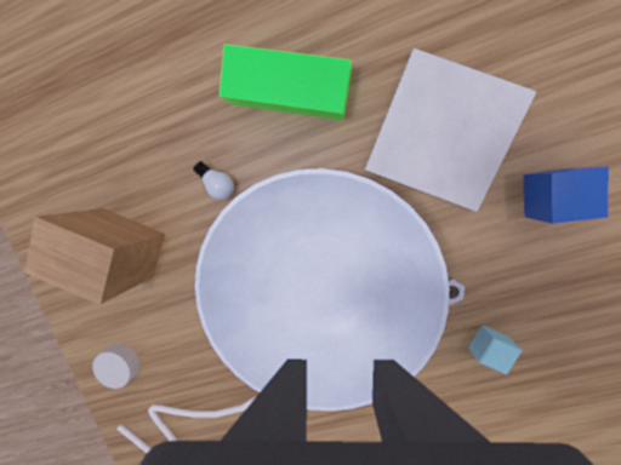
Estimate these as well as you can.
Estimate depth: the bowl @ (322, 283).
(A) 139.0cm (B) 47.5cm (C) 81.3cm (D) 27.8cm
(D)
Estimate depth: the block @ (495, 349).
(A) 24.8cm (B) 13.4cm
(A)
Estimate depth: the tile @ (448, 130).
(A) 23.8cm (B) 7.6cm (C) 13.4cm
(A)
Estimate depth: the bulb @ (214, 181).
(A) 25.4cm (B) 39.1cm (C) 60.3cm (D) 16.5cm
(A)
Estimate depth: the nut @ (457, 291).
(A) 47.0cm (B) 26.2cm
(B)
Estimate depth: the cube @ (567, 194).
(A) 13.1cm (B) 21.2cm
(B)
